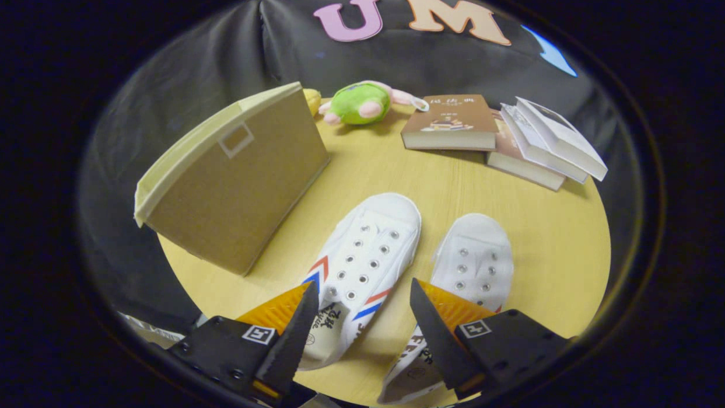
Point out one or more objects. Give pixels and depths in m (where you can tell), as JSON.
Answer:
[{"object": "round wooden table", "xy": [546, 250]}, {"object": "brown book", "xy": [450, 122], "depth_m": 0.283}, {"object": "tan storage box", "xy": [237, 186], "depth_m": 0.182}]

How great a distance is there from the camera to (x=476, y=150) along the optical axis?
29.6 cm

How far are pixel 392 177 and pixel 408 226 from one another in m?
0.132

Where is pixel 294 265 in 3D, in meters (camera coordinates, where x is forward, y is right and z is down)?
(0.223, -0.087, 0.089)

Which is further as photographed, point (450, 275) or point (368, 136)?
point (368, 136)

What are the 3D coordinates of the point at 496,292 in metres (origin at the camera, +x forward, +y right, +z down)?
(0.124, 0.122, 0.090)

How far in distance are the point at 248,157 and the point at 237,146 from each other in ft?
0.073

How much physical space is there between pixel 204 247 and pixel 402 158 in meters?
0.327

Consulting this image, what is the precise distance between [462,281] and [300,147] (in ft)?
0.914

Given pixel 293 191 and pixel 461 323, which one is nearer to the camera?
pixel 461 323

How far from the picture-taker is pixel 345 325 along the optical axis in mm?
134

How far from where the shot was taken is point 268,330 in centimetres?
6.1

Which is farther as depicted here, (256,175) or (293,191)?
(293,191)

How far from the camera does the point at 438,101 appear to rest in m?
0.385

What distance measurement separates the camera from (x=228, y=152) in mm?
156

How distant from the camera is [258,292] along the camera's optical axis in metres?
0.202

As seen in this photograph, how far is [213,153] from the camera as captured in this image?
139 millimetres

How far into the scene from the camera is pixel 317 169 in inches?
12.46
